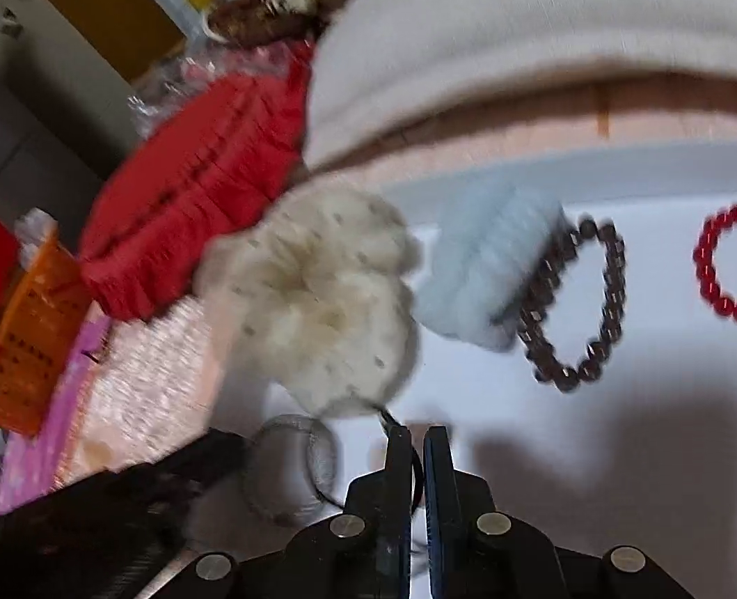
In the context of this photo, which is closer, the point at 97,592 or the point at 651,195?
the point at 97,592

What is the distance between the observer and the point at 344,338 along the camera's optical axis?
19.9 centimetres

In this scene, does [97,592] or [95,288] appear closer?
[97,592]

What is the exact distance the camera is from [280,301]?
21.7 cm

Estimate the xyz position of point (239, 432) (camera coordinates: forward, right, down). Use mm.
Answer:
(222, -72, 72)

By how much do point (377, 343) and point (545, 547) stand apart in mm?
134

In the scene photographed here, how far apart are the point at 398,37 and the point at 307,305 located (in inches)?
7.47

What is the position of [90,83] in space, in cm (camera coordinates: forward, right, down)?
(115.7, -100.5, -78.1)

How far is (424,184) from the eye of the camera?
0.737ft

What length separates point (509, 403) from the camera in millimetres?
165

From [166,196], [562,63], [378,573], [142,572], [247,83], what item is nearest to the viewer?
[378,573]

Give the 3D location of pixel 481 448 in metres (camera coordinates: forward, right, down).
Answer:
(0.161, 0.045, 0.060)

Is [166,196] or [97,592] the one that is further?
[166,196]

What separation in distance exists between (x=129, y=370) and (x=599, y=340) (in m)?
0.38

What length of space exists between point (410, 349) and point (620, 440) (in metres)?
0.10

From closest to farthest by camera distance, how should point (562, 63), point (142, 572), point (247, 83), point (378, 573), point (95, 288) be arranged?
point (378, 573) → point (142, 572) → point (562, 63) → point (247, 83) → point (95, 288)

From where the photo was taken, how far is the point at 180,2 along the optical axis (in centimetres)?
88.9

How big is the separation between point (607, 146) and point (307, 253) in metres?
0.16

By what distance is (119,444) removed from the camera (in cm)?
31.0

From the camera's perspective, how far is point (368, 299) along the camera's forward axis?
0.667ft

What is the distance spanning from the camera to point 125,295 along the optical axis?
351mm

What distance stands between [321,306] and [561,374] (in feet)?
0.38

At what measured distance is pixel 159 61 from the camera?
2.667 ft
